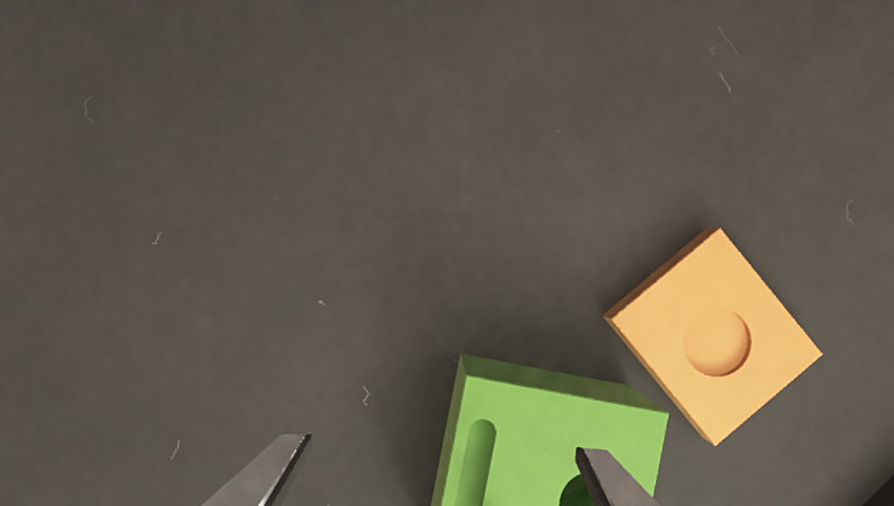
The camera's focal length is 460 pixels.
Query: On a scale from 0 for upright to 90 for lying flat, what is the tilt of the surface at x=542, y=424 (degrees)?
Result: about 90°
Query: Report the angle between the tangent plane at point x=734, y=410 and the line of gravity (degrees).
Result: about 90°
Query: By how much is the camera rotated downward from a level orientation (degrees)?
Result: about 88°
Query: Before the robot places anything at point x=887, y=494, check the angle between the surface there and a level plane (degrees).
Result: about 90°
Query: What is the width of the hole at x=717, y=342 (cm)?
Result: about 3 centimetres
